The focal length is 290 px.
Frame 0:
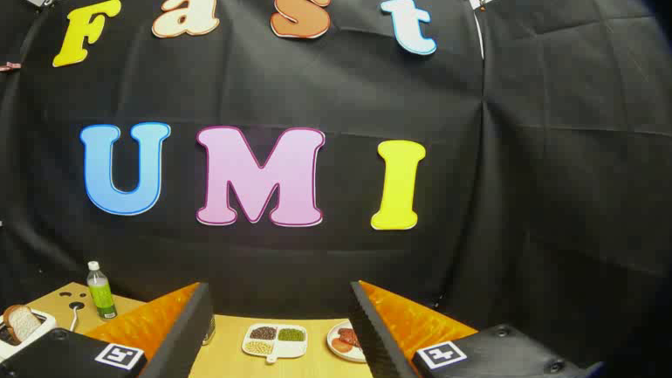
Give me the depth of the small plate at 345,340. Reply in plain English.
The camera sees the small plate at 345,340 at a depth of 62.1 cm.
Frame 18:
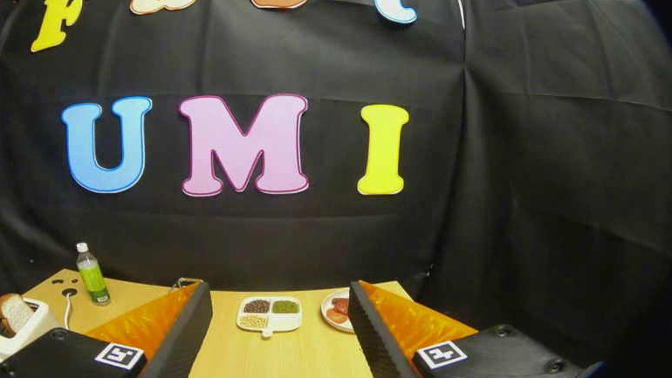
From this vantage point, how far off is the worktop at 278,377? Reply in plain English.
The worktop at 278,377 appears at a camera distance of 42.5 cm.
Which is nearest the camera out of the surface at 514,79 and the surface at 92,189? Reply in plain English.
Of the surface at 514,79 and the surface at 92,189, the lower depth value goes to the surface at 92,189.
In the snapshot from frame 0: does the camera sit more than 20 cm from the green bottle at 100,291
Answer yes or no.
Yes
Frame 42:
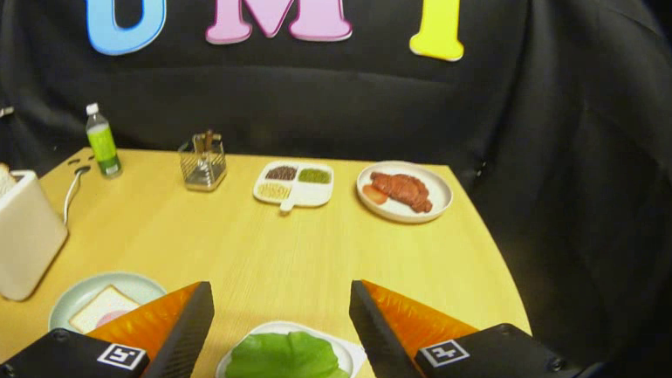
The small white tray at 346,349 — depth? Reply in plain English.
The distance from the camera to the small white tray at 346,349 is 28.5 cm.
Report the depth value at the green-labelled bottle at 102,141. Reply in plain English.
The green-labelled bottle at 102,141 is at a depth of 50.0 cm.
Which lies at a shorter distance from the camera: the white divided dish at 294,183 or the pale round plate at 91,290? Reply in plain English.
Looking at the white divided dish at 294,183 and the pale round plate at 91,290, what sits nearer the lens is the pale round plate.
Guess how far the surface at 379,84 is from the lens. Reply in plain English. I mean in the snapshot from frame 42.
From where the picture was taken, the surface at 379,84 is about 66.9 cm away.
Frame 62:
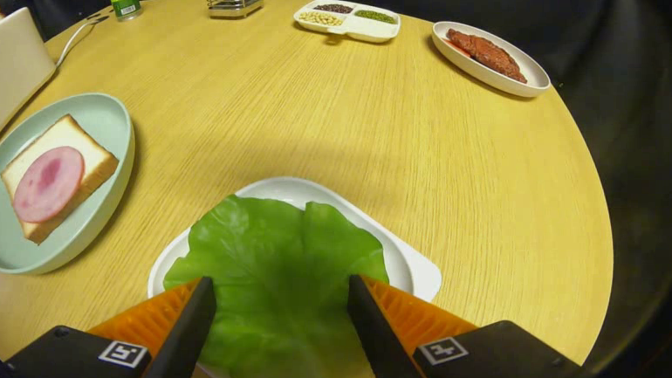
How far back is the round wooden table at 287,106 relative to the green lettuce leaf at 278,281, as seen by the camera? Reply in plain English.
Behind the green lettuce leaf at 278,281, at a greater camera distance, sits the round wooden table at 287,106, by 10.7 cm.
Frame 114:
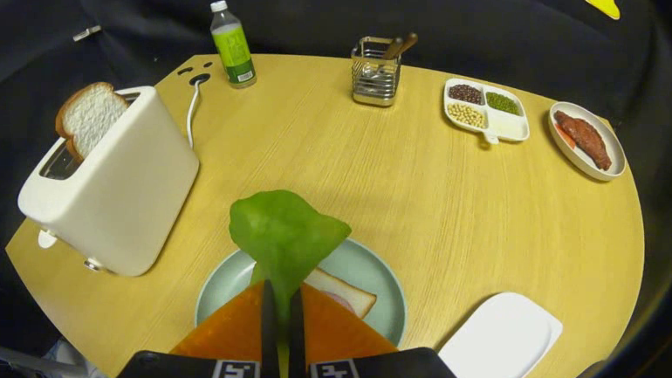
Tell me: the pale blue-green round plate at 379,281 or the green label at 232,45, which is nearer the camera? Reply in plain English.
From the camera's viewpoint, the closer of the pale blue-green round plate at 379,281 and the green label at 232,45 is the pale blue-green round plate.
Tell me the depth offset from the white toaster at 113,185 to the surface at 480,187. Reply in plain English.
The offset in depth of the surface at 480,187 relative to the white toaster at 113,185 is 14.6 cm.
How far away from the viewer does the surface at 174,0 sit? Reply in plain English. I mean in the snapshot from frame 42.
The distance from the camera to the surface at 174,0 is 47.2 cm.
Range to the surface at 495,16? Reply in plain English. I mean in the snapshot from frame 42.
From where the picture was taken, the surface at 495,16 is about 55.8 cm away.
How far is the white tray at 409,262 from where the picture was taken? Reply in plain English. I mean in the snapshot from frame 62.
Looking through the camera, the white tray at 409,262 is about 16.9 cm away.
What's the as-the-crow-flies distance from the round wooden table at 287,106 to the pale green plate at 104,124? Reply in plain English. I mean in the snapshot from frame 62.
Between the round wooden table at 287,106 and the pale green plate at 104,124, the distance is 17.9 cm.
